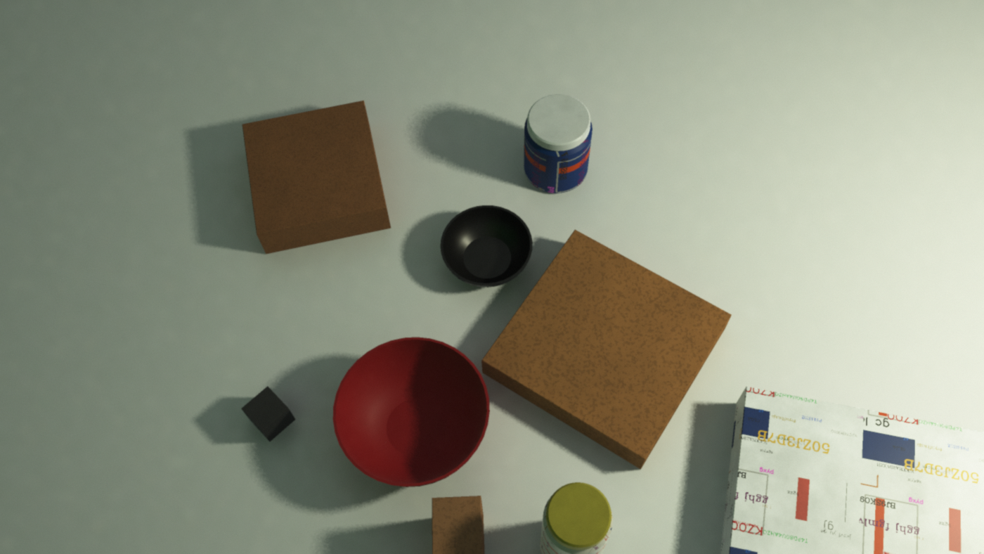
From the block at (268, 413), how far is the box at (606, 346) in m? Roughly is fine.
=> They're about 0.39 metres apart.
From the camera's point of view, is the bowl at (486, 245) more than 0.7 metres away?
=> yes
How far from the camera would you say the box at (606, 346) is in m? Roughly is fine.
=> Its depth is about 1.08 metres.
